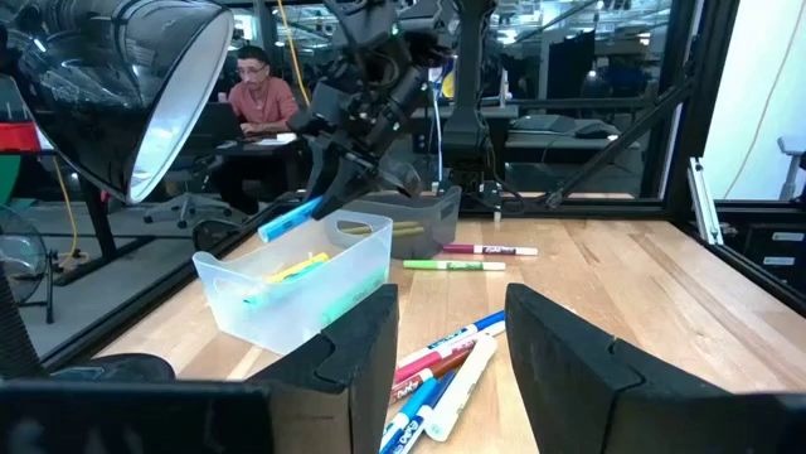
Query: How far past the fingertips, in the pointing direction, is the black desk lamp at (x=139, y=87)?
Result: about 118 mm
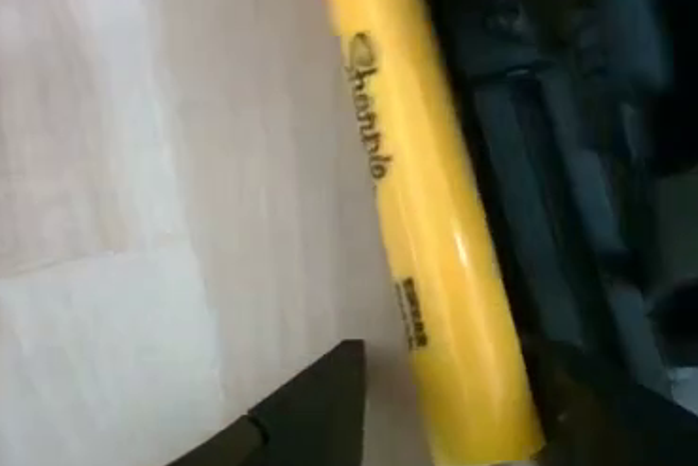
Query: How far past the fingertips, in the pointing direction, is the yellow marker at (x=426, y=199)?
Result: about 9 mm
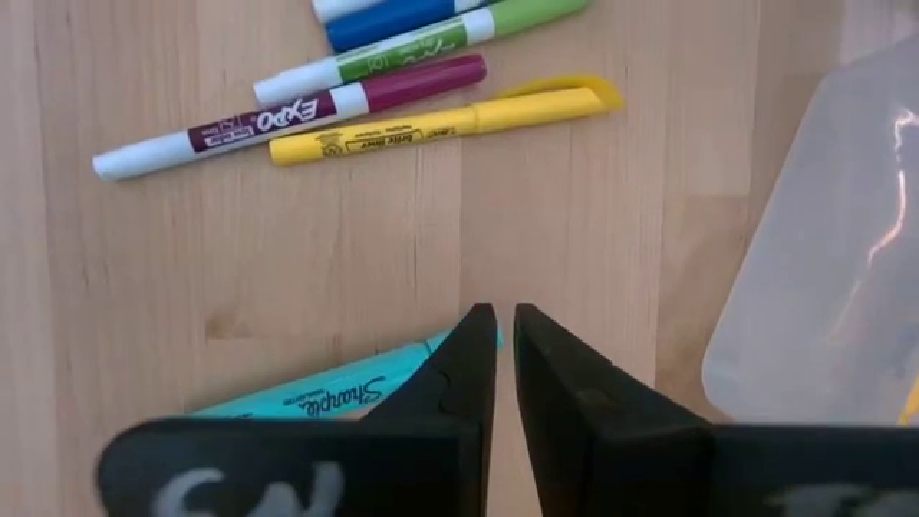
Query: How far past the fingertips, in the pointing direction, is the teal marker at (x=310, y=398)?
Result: about 35 mm
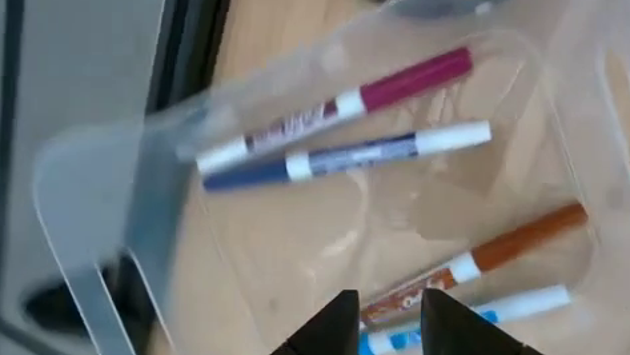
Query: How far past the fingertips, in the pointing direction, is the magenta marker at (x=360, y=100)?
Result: about 97 mm
